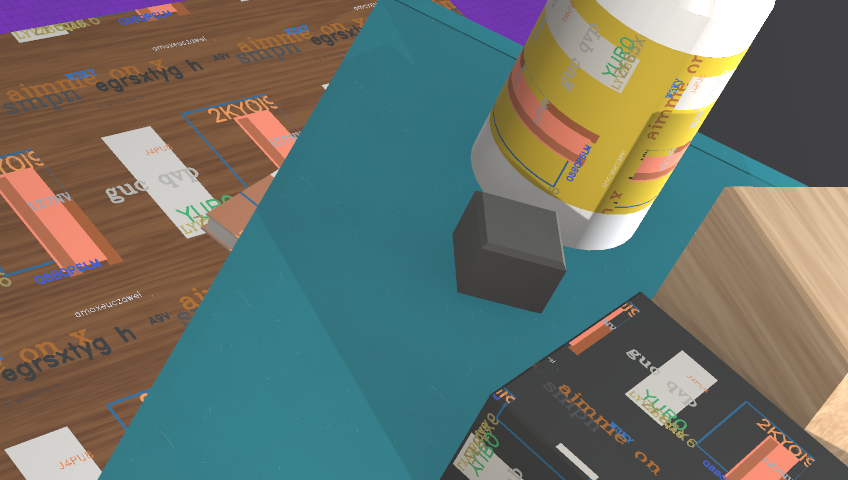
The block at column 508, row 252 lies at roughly 49 centimetres from the camera.
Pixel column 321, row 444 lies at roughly 43 centimetres from the camera.
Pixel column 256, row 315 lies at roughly 46 centimetres from the camera.
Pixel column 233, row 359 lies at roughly 44 centimetres from the camera.
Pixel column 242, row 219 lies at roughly 97 centimetres from the camera.
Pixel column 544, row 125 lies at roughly 51 centimetres from the camera.
